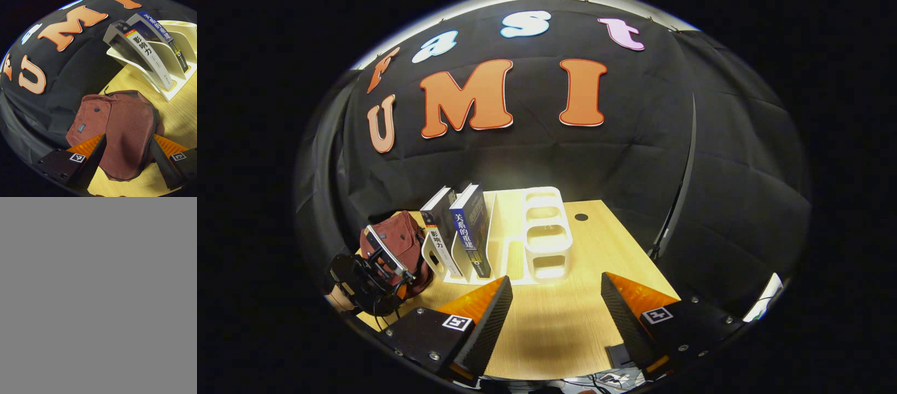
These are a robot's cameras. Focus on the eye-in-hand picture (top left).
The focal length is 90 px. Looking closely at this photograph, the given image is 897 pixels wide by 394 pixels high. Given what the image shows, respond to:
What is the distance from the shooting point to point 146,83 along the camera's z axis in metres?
0.256

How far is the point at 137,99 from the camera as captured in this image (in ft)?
0.703

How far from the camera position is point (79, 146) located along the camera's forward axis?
0.105m

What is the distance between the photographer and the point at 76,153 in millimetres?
88

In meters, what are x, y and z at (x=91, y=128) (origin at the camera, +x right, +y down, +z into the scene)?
(-0.036, 0.135, 0.335)

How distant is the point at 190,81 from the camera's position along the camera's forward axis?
0.128m

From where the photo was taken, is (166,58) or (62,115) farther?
(62,115)

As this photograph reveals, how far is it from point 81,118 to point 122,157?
301 mm

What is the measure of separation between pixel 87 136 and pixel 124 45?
36.6cm

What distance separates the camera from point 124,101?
9.94 inches

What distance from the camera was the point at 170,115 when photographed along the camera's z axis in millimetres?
151

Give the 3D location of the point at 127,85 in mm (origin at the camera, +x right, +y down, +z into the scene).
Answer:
(139, -73, 406)

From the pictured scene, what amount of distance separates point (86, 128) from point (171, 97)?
13.28 inches

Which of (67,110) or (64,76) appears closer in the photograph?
(64,76)

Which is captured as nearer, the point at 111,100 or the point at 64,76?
the point at 111,100

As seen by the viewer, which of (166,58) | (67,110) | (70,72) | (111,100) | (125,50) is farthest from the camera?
(67,110)

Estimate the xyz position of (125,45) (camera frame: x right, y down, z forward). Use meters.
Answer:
(0.052, -0.145, 0.164)

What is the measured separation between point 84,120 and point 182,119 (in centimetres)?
37.4

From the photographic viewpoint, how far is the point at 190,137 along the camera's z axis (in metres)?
0.080

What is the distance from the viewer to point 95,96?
0.385m

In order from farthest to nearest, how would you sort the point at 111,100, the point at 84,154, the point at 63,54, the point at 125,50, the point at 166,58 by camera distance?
the point at 63,54
the point at 111,100
the point at 125,50
the point at 166,58
the point at 84,154

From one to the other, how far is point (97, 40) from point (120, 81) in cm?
32.2

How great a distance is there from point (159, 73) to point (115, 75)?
0.444 meters
